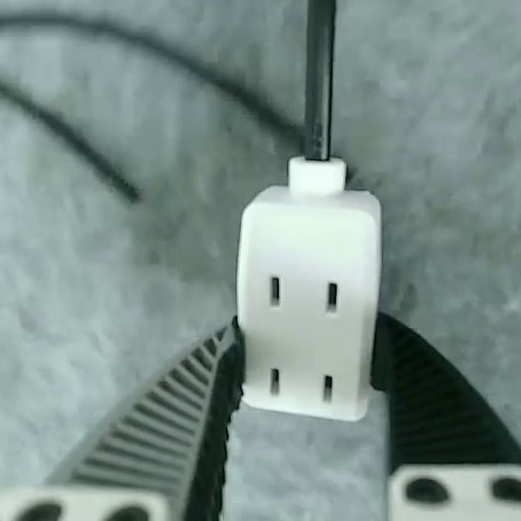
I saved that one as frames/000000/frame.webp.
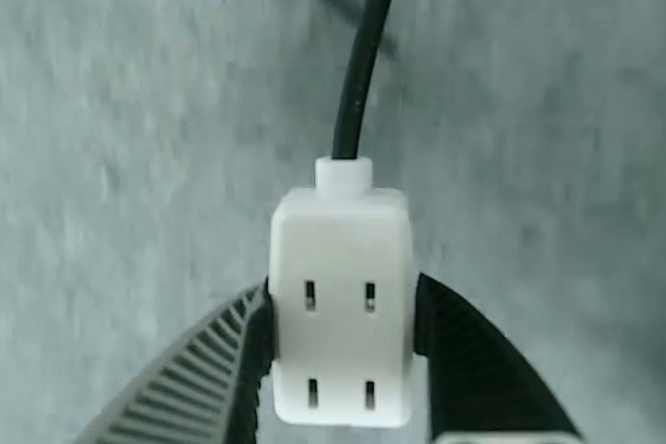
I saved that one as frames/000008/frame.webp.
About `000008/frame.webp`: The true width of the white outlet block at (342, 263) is 3.2 cm.
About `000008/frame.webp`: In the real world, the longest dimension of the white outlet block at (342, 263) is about 5.8 cm.
